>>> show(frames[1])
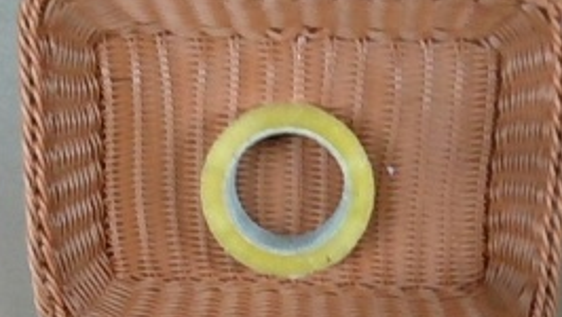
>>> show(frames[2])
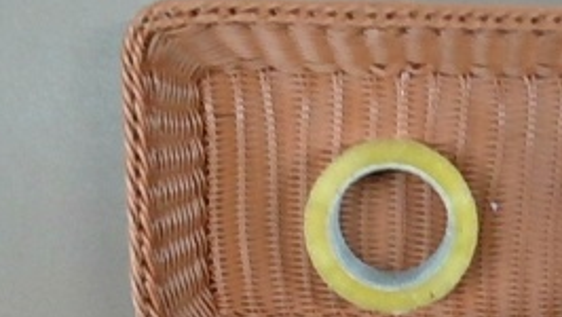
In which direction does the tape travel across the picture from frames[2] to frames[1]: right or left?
left
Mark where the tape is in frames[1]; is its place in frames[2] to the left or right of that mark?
right
